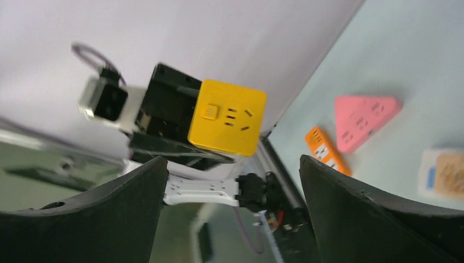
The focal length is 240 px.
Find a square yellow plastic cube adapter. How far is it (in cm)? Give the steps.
Location: (224, 131)
Endpoints: (194, 111), (260, 125)
Span in pixels = √((260 − 194)² + (125 − 111)²) = 67 px
True span ≈ 5.9 cm
Depth = focal length × true span / span in pixels = 240 × 5.9 / 67 = 21.1 cm
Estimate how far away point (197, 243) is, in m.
1.023
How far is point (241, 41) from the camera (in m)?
0.737
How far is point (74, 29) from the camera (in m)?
0.618
